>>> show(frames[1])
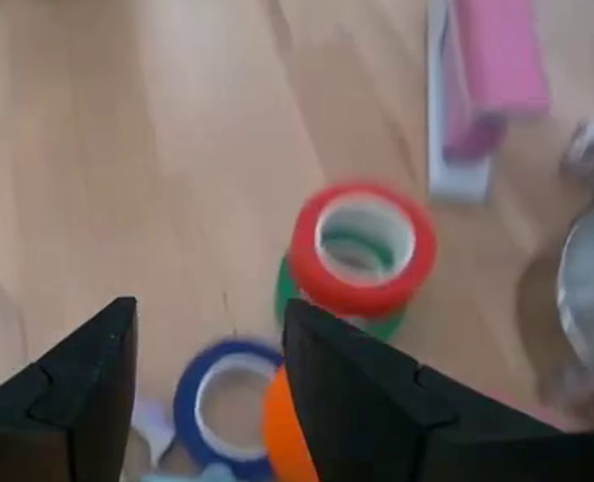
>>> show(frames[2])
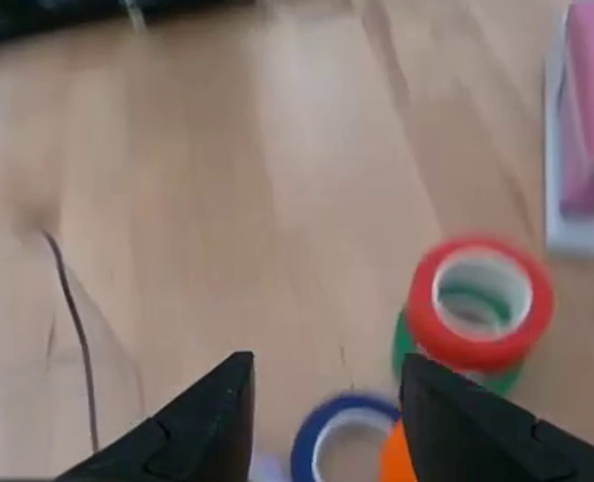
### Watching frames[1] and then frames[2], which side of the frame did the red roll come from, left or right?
Left.

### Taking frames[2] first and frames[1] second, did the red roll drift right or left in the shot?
Left.

